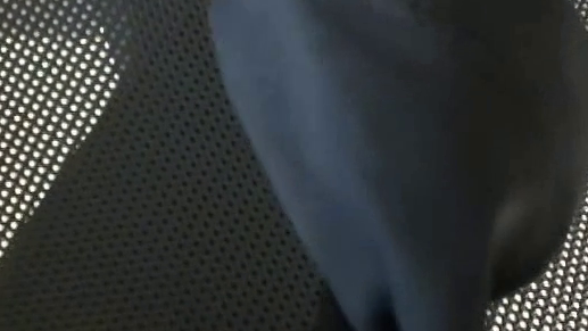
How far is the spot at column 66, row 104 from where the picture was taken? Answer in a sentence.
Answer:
Its depth is about 199 mm.
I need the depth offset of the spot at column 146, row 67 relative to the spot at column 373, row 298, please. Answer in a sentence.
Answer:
The spot at column 146, row 67 is 78 mm farther back.
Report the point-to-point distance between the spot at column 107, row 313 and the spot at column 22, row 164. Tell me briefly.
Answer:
Straight line: 41 mm.
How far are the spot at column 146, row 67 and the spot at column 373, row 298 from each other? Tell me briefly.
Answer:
Roughly 102 mm.
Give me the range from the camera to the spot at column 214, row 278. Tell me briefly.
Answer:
190 mm, roughly.
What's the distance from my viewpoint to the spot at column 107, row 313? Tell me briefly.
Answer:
180 mm or so.
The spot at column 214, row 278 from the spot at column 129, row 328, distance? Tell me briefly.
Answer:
Around 23 mm, point to point.
